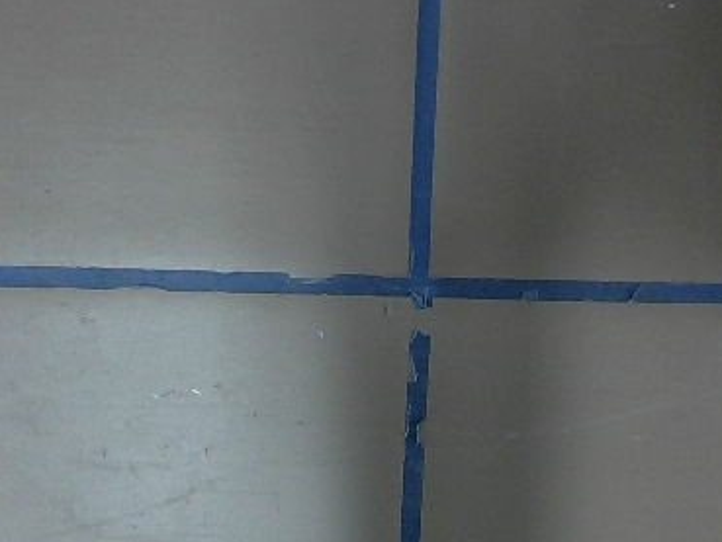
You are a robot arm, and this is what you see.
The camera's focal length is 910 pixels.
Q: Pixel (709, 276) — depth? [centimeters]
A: 43.7
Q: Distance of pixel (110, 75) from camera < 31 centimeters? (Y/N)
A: N
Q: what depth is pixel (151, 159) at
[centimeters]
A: 41.8
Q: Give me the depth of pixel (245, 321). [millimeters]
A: 427
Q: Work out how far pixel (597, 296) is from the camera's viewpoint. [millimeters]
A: 435
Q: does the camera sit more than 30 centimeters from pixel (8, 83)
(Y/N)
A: Y
